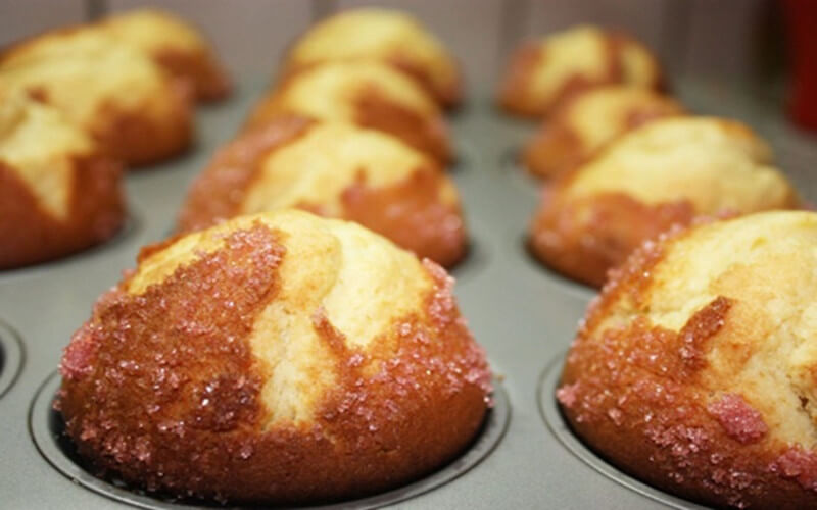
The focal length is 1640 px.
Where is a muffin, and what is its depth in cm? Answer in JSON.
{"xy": [274, 366], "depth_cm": 27.0}
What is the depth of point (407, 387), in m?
0.276
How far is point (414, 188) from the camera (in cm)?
37.7
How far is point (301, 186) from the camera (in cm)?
36.4
